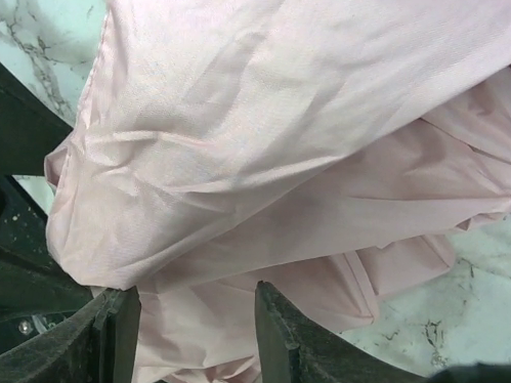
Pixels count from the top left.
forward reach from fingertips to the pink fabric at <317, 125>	0.8 cm
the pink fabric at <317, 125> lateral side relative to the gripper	right
